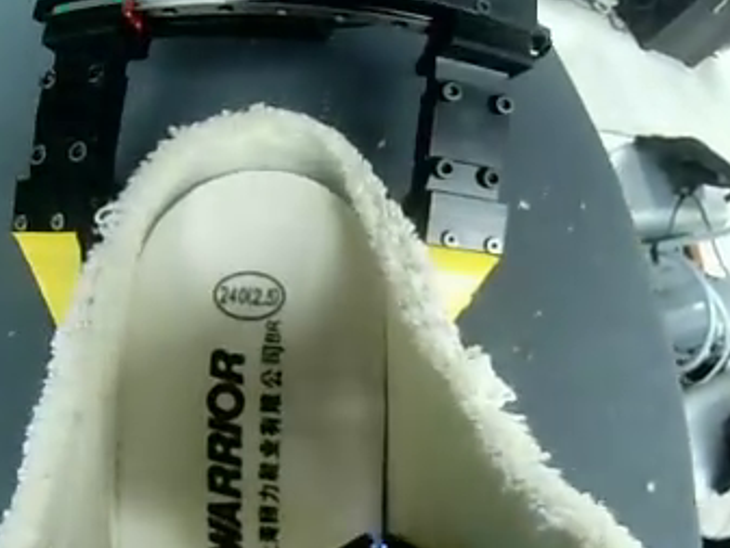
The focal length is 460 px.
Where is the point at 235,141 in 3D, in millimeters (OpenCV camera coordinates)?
(-30, -32, 102)

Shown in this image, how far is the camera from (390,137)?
0.169 metres

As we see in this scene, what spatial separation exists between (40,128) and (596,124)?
5.103ft

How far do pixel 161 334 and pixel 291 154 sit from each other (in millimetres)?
51

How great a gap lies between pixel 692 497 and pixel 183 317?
0.225 meters

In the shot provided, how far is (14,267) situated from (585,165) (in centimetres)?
23.6

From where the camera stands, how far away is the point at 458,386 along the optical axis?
7.8 centimetres

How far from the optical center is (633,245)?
18.8 centimetres

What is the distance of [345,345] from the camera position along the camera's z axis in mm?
103

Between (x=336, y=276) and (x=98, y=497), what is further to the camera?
(x=336, y=276)

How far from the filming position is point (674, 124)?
4.961 ft

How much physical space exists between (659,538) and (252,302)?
19.3cm

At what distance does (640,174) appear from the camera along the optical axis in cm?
83.3

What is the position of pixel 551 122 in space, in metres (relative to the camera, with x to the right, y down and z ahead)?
(0.086, -0.076, 0.198)

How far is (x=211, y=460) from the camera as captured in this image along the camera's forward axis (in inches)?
3.82

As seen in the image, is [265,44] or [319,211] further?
[265,44]

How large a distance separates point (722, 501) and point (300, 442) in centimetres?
162.4

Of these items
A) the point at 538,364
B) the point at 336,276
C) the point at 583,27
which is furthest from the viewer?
the point at 583,27

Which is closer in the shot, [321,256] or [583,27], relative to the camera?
[321,256]

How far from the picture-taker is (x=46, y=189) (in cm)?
9.3

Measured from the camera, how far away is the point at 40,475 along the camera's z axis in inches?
2.36

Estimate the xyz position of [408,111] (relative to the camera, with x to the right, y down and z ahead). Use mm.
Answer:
(17, -66, 176)

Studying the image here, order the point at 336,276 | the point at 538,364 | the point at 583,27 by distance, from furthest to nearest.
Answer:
the point at 583,27, the point at 538,364, the point at 336,276
